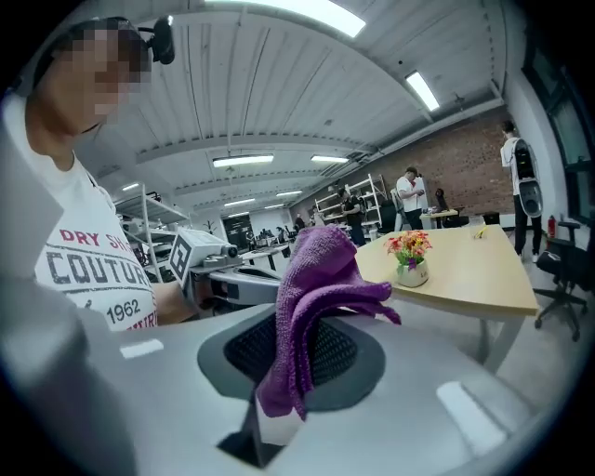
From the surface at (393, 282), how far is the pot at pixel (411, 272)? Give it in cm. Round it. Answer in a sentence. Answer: The straight-line distance between the surface at (393, 282) and the pot at pixel (411, 272) is 12 centimetres.
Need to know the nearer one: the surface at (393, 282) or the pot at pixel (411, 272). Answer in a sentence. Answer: Measured from the camera, the closer of the surface at (393, 282) and the pot at pixel (411, 272) is the pot at pixel (411, 272).
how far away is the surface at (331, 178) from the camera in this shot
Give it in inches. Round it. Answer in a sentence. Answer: The camera is separated from the surface at (331, 178) by 203 inches.
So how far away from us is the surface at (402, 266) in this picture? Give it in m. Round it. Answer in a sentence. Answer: Measured from the camera, the surface at (402, 266) is 0.46 metres away.
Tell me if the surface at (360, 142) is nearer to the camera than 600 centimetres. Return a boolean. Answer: true
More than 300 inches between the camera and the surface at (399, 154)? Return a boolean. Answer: false
